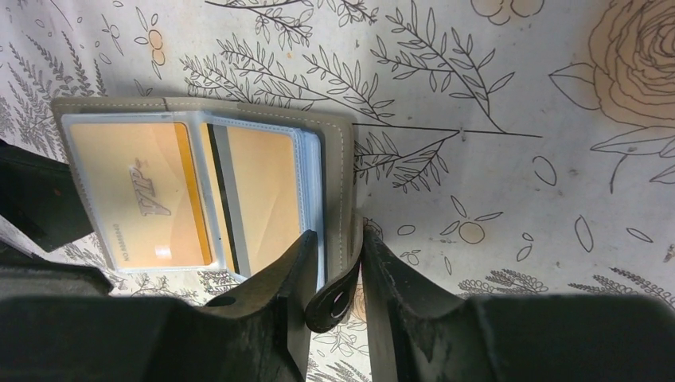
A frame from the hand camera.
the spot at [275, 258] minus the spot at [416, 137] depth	1.8 inches.
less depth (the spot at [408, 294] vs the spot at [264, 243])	The spot at [408, 294].
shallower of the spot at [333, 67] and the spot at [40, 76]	The spot at [333, 67].
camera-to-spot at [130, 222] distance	7.1 inches.
